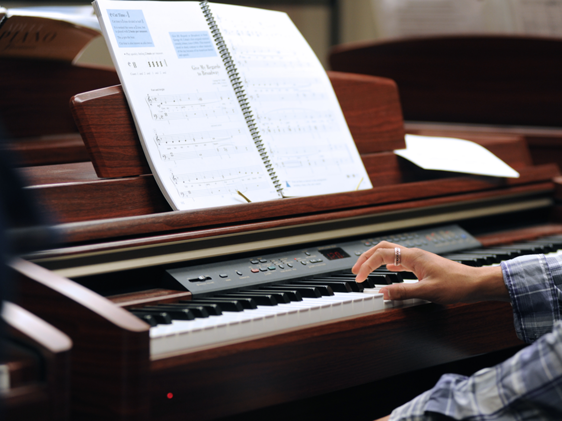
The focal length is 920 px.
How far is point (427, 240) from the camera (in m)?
1.452
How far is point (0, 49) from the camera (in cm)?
153.6
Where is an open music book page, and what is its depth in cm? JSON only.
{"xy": [292, 103], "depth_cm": 145.7}
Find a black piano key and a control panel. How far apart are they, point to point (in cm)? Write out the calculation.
Black piano key: pixel (193, 309), depth: about 111.8 cm
Control panel: pixel (309, 261), depth: about 131.2 cm
Offset in the image plane: about 15.5 cm
Depth offset = 131.2 - 111.8 = 19.4 cm
Straight-line distance = sqrt(offset in the image plane^2 + depth offset^2) = sqrt(15.5^2 + 19.4^2) = 24.8 cm
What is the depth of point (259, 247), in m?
1.292
